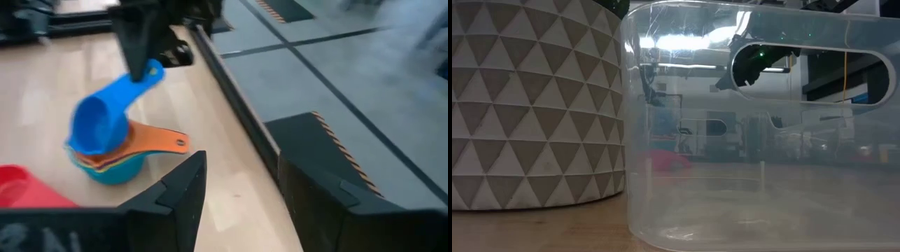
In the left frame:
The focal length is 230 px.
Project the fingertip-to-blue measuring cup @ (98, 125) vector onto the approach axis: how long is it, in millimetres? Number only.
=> 144
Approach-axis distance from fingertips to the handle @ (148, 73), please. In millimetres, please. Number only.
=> 143
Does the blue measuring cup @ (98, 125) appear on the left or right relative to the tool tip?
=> left
